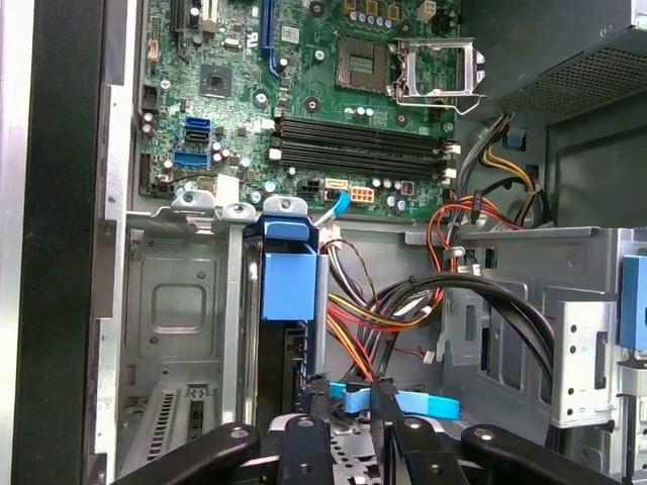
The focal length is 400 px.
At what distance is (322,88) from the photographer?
12.23 inches

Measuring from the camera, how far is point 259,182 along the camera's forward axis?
0.971ft

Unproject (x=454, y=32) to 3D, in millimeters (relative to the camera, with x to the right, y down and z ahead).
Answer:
(113, -185, 342)

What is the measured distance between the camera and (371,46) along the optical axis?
0.32 metres

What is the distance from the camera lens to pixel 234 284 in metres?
0.16

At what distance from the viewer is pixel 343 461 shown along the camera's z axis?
0.23 meters

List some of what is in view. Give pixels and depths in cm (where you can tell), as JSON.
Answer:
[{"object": "thin blue cable", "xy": [426, 403]}, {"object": "motherboard", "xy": [303, 102], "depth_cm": 30.6}, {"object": "disk", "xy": [288, 283], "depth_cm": 15.9}]

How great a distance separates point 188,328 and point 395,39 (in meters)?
0.28

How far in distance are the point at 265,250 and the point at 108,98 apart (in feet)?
0.24

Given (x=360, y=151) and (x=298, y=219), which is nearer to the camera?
(x=298, y=219)

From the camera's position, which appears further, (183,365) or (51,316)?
(183,365)

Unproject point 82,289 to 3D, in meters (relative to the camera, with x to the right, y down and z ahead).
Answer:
(-0.075, 0.013, 0.124)

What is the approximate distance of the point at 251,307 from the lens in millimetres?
161

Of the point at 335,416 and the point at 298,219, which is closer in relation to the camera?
the point at 298,219

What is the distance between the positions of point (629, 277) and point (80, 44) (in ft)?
0.82

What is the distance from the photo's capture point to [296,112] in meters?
0.30

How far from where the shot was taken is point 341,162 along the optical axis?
0.31 metres

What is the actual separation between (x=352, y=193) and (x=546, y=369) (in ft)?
0.57
